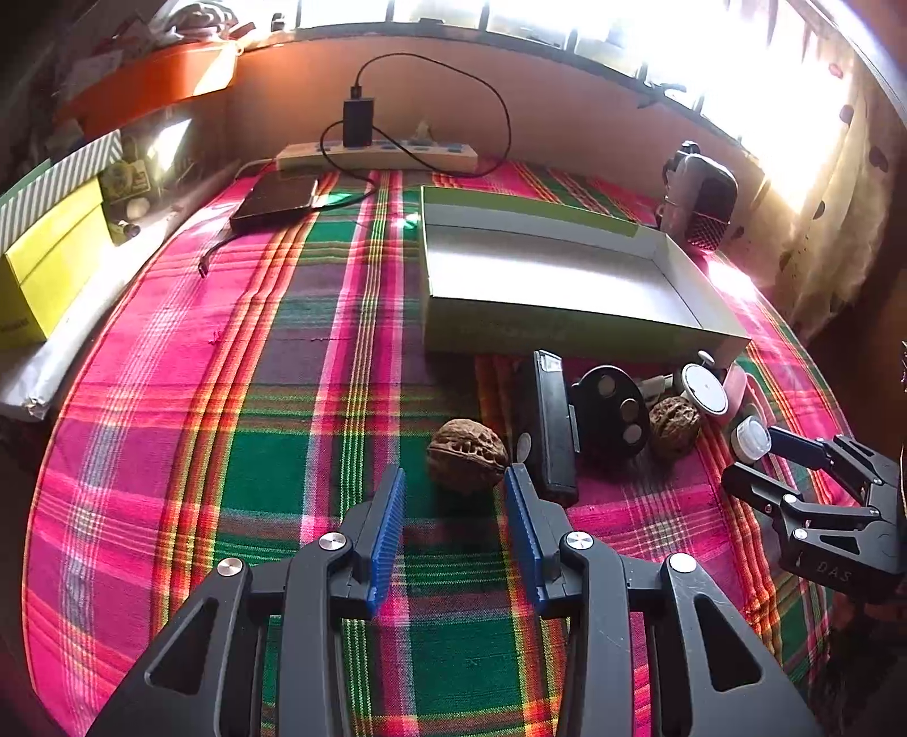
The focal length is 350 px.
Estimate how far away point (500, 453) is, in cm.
12.5
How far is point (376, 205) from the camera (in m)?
0.285
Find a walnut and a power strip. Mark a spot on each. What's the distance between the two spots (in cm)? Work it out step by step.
Walnut: pixel (467, 459), depth ≈ 11.8 cm
Power strip: pixel (452, 157), depth ≈ 36.4 cm
Offset in the image plane ≈ 30.5 cm
Depth offset = 36.4 - 11.8 = 24.6 cm
Straight-line distance = √(offset in the image plane² + depth offset²) = √(30.5² + 24.6²) = 39.2 cm
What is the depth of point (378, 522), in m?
0.085
